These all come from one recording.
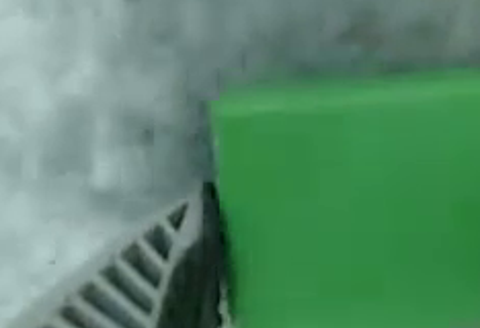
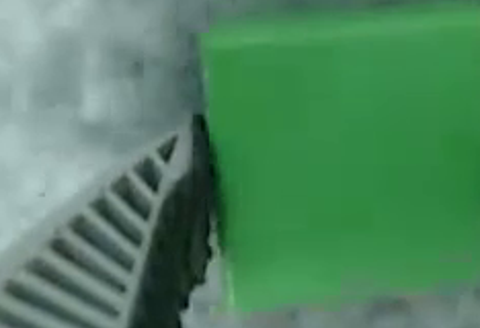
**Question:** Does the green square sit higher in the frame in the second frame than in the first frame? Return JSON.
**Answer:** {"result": "yes"}

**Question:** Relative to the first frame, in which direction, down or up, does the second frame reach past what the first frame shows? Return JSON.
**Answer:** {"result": "down"}

